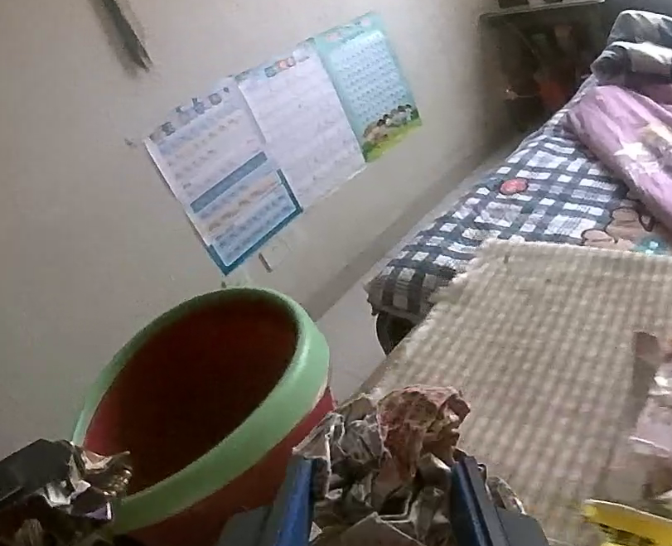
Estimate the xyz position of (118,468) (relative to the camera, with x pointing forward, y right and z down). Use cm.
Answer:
(21.9, -10.8, 9.1)

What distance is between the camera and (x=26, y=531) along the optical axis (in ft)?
3.01

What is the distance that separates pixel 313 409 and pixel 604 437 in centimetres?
18.4

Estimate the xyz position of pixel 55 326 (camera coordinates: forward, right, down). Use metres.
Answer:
(1.344, -0.832, 0.130)

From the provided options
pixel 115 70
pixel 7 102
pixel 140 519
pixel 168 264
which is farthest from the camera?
pixel 168 264

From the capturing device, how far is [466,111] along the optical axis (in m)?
2.43

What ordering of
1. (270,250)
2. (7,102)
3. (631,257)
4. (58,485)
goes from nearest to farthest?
(58,485) < (631,257) < (7,102) < (270,250)

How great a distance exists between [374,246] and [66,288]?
124.1 centimetres

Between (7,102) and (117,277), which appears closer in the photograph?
(7,102)

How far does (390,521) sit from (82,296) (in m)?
1.50

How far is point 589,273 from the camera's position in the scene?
0.37 meters

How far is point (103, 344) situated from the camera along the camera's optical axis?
144.9 cm

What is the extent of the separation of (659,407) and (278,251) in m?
1.67

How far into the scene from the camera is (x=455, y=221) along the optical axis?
1160 mm

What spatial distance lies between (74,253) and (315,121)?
0.98 metres

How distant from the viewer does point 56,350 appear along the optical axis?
1.35 m

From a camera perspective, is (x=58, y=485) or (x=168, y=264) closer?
(x=58, y=485)

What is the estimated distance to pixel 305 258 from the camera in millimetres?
1920

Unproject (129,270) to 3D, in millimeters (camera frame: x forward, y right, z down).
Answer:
(1487, -636, -23)

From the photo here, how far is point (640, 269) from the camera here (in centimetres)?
34.7

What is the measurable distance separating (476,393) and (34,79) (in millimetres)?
1461

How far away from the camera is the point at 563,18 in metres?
2.31

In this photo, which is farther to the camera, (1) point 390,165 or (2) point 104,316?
(1) point 390,165
